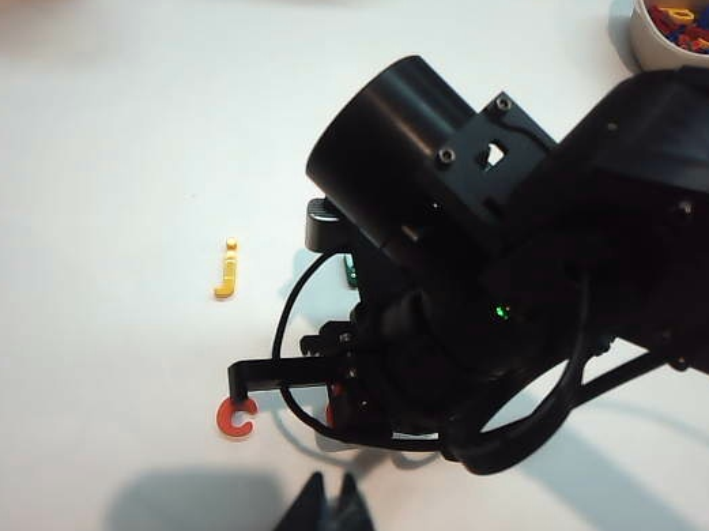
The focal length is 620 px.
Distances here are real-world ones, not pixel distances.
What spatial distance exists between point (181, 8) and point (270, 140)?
147 millimetres

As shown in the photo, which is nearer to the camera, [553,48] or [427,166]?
[427,166]

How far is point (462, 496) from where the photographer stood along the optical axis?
0.369m

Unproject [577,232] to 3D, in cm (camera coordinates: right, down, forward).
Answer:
(5.6, -0.8, 15.1)

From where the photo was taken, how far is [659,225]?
0.137 metres

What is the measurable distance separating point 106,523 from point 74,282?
0.485 feet

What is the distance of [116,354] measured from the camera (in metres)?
0.389

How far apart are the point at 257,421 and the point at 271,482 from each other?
0.118 ft

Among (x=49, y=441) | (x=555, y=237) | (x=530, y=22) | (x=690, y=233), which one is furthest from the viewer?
(x=530, y=22)

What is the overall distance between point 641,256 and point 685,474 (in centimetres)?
30.8

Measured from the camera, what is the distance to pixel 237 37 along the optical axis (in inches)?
19.81

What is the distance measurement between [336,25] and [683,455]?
415mm

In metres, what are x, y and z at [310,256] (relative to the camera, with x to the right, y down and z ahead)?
(-0.030, -0.006, 0.426)

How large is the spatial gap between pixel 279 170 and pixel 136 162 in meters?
0.099

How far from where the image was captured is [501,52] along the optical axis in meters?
0.521

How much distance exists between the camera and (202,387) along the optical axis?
0.384m

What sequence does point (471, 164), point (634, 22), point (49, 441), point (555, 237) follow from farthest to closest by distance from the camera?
point (634, 22), point (49, 441), point (471, 164), point (555, 237)

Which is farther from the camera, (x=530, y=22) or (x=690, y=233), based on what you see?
(x=530, y=22)

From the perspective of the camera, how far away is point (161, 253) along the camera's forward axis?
41.9cm

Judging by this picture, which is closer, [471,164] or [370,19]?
[471,164]

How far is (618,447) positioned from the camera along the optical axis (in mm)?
388

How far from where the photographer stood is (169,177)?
444 millimetres

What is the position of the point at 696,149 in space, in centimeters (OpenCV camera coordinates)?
(8.1, -2.7, 14.1)
